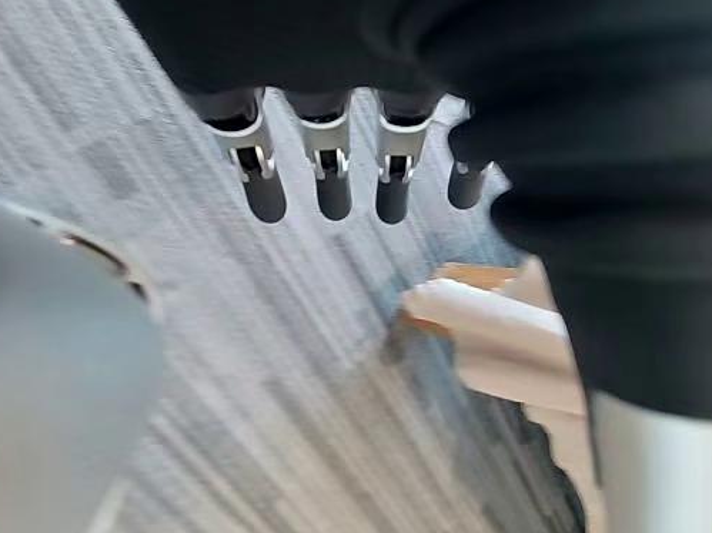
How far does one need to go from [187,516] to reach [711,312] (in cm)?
71.6

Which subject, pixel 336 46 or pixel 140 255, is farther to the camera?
pixel 140 255

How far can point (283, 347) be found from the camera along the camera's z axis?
656mm

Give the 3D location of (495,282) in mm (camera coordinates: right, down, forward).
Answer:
(218, 25, 673)

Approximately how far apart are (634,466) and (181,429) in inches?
24.58

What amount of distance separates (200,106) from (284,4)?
0.052 m

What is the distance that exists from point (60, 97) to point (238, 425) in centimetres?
47.2

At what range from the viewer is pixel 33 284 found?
21.5cm

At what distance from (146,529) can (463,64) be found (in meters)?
0.716

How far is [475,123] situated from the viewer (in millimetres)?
66

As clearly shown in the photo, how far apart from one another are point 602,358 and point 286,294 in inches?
23.31

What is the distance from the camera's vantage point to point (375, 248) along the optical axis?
718 millimetres

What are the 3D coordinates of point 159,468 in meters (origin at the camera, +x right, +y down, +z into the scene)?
(-0.262, 0.269, 0.587)

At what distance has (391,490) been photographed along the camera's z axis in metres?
0.814

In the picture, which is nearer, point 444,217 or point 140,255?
point 140,255

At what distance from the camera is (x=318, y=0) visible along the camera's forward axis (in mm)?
66

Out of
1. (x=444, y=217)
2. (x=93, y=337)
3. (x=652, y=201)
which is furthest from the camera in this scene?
(x=444, y=217)

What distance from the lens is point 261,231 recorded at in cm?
60.5

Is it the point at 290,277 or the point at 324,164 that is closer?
the point at 324,164

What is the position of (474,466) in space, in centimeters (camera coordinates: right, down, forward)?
(24.9, 42.0, 92.2)

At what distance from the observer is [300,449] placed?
0.701 meters

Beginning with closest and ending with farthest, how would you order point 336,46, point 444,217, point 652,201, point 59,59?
point 652,201
point 336,46
point 59,59
point 444,217

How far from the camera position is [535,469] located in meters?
1.049
